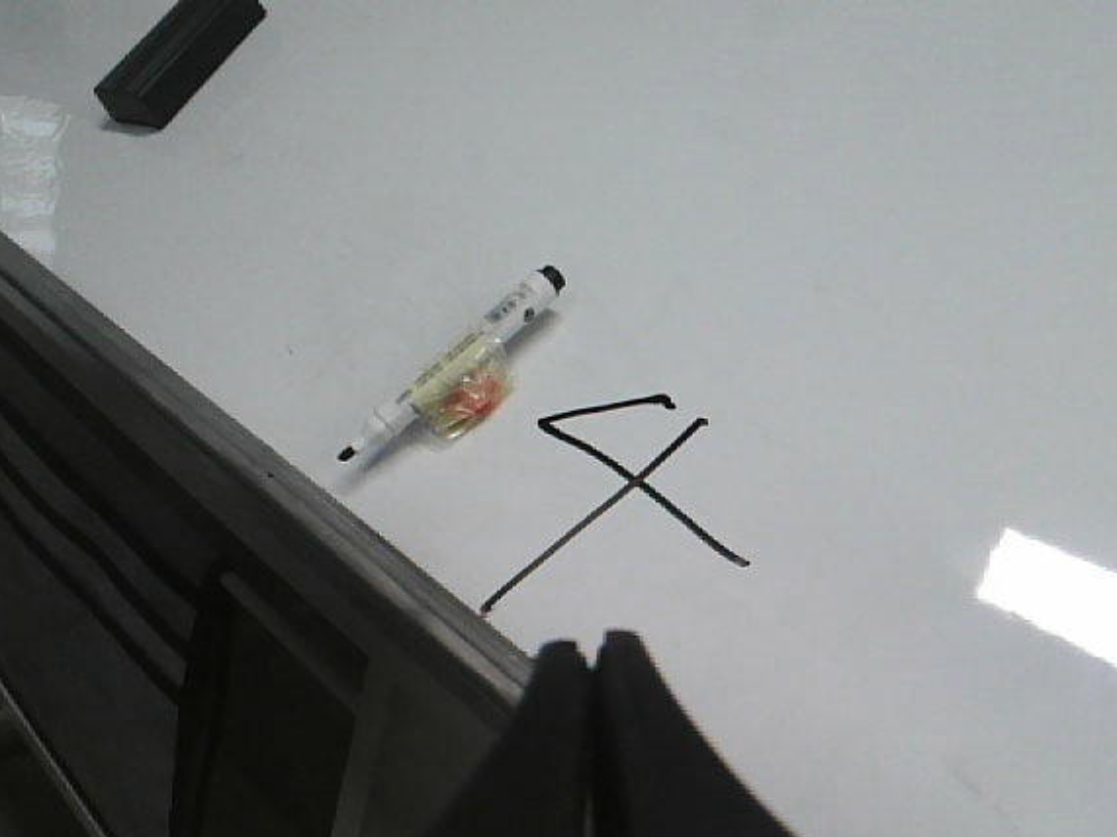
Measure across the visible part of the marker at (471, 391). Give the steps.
Physical span: about 3.3 cm
Endpoints: (441, 356), (488, 411)
Apparent span = sqrt((488 - 441)^2 + (411 - 356)^2) = 72 px
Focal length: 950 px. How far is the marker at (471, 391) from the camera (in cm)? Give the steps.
Depth = focal length * physical span / apparent span = 950 * 3.3 / 72 = 43.5 cm
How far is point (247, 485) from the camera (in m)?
0.46
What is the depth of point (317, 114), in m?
0.61
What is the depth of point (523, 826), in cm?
7.5
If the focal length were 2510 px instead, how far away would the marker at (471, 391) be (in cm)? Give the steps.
Depth = focal length * physical span / apparent span = 2510 * 3.3 / 72 = 115.0 cm
